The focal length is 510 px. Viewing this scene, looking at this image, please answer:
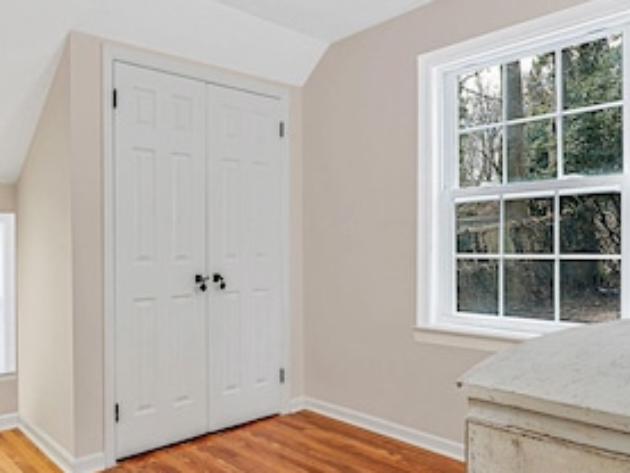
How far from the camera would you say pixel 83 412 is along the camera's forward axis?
88.7 inches

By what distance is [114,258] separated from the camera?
2.39 metres

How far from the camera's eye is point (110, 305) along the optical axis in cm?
237

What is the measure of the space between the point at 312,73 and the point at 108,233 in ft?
5.87

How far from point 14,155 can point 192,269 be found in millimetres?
1230

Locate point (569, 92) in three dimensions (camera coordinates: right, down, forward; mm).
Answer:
(1056, -659, 2745)

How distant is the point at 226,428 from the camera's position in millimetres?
3001

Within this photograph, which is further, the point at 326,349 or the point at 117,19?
the point at 326,349

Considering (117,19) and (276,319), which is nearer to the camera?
(117,19)

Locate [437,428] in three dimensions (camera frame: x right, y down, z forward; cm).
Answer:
(54, 98, 293)

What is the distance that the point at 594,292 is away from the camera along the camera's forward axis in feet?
8.83

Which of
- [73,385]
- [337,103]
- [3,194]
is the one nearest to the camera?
[73,385]

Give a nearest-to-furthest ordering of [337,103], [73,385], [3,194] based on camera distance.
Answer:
[73,385] < [3,194] < [337,103]

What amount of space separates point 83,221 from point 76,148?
354 millimetres

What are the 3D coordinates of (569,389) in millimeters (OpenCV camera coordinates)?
(384, 252, 1009)

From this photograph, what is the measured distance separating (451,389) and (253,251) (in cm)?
126

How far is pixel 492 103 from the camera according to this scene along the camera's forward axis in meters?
2.96

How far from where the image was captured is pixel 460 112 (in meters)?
3.06

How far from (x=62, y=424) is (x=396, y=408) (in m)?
1.81

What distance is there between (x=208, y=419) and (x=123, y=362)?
2.25 ft

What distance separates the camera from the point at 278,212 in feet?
11.0

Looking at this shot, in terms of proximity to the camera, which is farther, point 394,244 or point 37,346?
point 394,244

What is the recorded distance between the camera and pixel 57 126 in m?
2.31
